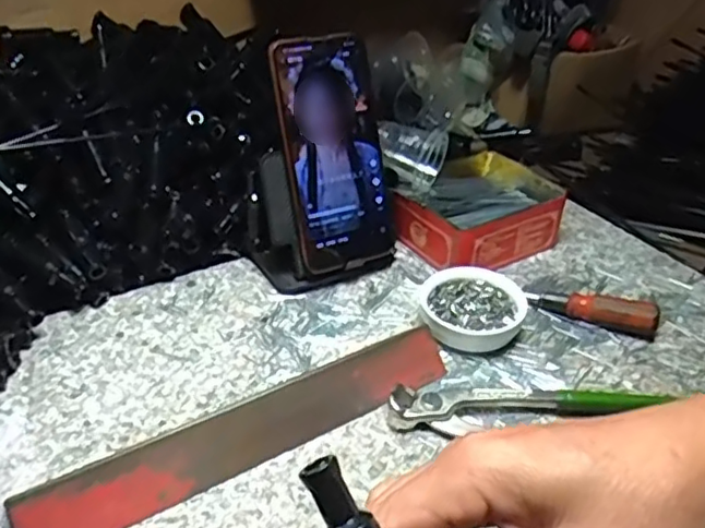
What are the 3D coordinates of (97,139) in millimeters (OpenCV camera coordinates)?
(-193, -95, 522)

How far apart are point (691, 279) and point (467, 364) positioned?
22.2cm

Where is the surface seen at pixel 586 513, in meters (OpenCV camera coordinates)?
(0.071, 0.076, 0.209)

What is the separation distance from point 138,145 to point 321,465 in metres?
0.378

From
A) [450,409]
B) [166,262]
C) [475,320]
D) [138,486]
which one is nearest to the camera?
[138,486]

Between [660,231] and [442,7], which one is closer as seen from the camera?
[660,231]

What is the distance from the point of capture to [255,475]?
0.383 metres

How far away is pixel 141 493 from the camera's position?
358 mm

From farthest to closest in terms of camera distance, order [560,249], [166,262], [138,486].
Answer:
[560,249] > [166,262] > [138,486]

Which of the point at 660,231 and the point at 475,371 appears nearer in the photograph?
the point at 475,371

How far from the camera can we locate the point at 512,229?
0.551 m

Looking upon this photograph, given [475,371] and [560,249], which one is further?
[560,249]

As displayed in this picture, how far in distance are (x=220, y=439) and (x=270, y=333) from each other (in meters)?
0.115

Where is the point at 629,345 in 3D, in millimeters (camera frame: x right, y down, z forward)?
(195, 57, 485)

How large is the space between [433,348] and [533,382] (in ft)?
0.224

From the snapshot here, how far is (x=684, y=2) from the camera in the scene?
87.9 cm

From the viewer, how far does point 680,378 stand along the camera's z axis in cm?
46.0

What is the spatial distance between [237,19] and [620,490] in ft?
2.081

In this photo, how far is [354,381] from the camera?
42.7 cm

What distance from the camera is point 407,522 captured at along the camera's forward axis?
224 millimetres

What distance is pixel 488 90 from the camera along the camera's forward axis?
828mm

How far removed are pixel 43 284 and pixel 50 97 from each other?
0.495ft

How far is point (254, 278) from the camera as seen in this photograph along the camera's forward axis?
1.770 ft
